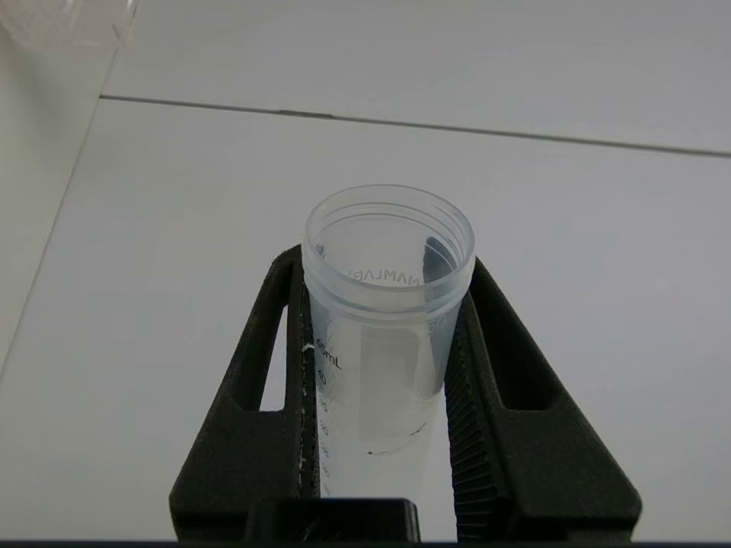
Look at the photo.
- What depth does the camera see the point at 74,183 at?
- The camera is 36.6 cm from the point at 74,183.
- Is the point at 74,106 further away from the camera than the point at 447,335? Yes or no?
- yes
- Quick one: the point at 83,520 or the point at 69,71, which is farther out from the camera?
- The more distant is the point at 69,71.
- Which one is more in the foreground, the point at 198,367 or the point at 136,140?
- The point at 198,367, by the look of it.
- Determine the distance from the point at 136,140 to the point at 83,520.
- My estimate is 27.4 cm.
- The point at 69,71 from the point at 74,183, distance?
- Straight line: 8.2 cm.
